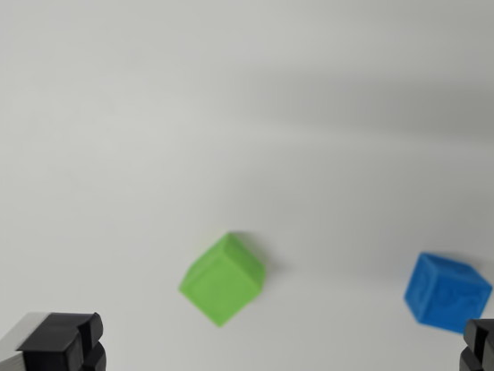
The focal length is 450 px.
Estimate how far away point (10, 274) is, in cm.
46.0
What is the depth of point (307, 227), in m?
0.45
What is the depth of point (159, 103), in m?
0.42
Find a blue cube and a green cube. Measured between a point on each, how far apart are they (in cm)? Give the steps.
Blue cube: at (446, 291), depth ≈ 41.5 cm
Green cube: at (223, 278), depth ≈ 41.0 cm
Gap across the image ≈ 20.3 cm
Depth gap = 41.5 - 41.0 = 0.5 cm
Distance = √(gap across the image² + depth gap²) = √(20.3² + 0.5²) = 20.3 cm
